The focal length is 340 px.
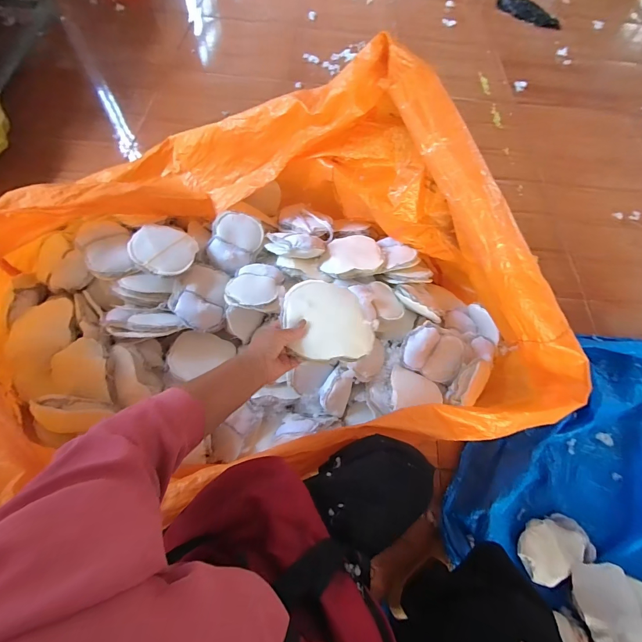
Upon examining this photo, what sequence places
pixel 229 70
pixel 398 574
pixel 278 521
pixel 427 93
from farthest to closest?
1. pixel 229 70
2. pixel 398 574
3. pixel 427 93
4. pixel 278 521

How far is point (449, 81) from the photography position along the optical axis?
73.58 inches

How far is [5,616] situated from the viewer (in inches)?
6.00

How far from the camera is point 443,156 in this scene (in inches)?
26.30

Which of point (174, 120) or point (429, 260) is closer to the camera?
point (429, 260)

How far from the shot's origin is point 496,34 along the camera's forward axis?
2110mm

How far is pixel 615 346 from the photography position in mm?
1049

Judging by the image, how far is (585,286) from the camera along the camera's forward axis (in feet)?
4.667

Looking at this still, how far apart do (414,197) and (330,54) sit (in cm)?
139.8

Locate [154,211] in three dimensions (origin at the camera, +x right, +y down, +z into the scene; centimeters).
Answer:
(-43.9, -28.7, 90.8)

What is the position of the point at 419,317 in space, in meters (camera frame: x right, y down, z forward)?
(0.284, -0.009, 0.989)

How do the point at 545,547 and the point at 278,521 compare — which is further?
the point at 545,547

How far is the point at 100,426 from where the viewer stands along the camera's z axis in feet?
1.202

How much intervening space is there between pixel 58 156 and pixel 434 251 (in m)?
1.842

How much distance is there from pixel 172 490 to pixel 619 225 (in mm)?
1706

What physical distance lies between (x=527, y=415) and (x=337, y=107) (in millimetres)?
776

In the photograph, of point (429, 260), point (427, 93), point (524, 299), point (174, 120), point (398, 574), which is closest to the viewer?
point (427, 93)

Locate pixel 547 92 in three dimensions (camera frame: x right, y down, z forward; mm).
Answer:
(1221, -1236, 1866)

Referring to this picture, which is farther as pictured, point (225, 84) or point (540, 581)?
point (225, 84)

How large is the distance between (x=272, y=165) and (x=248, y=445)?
73.0 centimetres

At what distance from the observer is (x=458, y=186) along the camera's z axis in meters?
0.678

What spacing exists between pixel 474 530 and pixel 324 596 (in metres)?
0.635

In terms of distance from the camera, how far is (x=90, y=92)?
189.0 cm
